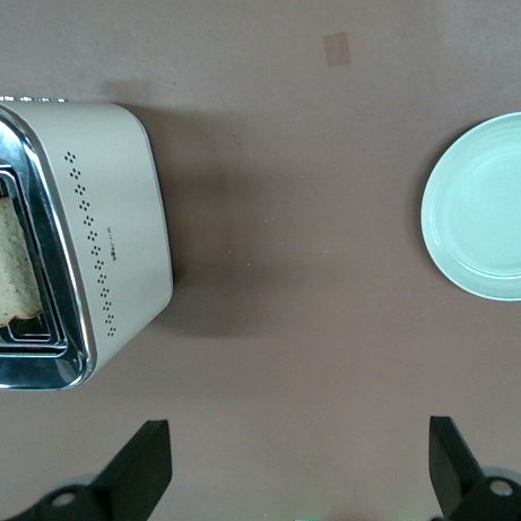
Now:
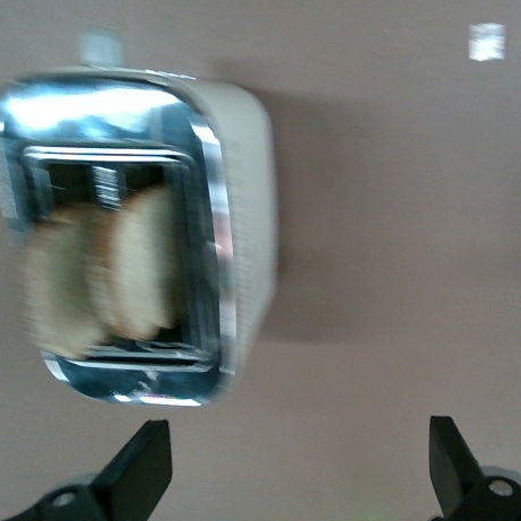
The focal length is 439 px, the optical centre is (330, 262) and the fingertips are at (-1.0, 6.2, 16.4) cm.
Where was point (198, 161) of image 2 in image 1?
[28, 173]
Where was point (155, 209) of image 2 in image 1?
out of view
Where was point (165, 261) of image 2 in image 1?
[16, 260]
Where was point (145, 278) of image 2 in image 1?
out of view
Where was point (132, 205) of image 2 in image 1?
out of view
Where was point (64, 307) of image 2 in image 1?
out of view
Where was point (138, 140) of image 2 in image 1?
out of view
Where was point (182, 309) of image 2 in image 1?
[39, 301]
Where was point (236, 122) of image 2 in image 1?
[83, 137]
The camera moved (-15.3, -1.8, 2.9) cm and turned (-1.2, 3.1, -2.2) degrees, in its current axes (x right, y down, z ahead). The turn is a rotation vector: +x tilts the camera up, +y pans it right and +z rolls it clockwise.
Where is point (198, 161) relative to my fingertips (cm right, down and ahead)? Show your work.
Match in image 1: (28, 173)
Lens distortion: small
Without the rotation = (28, 173) rotated by (1.2, -3.1, 2.2) degrees = (-6, 147)
Disparity in x = -6 - 198 = -204 px
Pixels from centre = -6 - 330 = -336 px
Depth = (focal length * move right - pixels from centre * move ahead) / disparity = (439 * (-15.3) - (-336) * 2.9) / (-204) = (-6716.7 - (-974.4)) / (-204) = -5742.3 / (-204) = 28.1 cm
Right of the camera = (x - centre x) * depth / focal length = (198 - 330) * 28.1 / 439 = -8.4 cm
Down from the camera = (y - centre y) * depth / focal length = (161 - 262) * 28.1 / 439 = -6.5 cm
Offset = (right, down, depth) - fingertips = (-8.4, -6.5, 28.1) - (-1.0, 6.2, 16.4) = (-7.4, -12.7, 11.7) cm
Between the fingers? no
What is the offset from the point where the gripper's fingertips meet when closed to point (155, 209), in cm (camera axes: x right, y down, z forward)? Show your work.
Match in image 1: out of view, so can't triangulate
Depth ≈ 29.4 cm
Right of the camera = (x - centre x) * depth / focal length = (155 - 330) * 29.4 / 439 = -11.7 cm
Down from the camera = (y - centre y) * depth / focal length = (209 - 262) * 29.4 / 439 = -3.5 cm
Offset = (right, down, depth) - fingertips = (-11.7, -3.5, 29.4) - (-1.0, 6.2, 16.4) = (-10.7, -9.7, 13.0) cm
Between the fingers? no
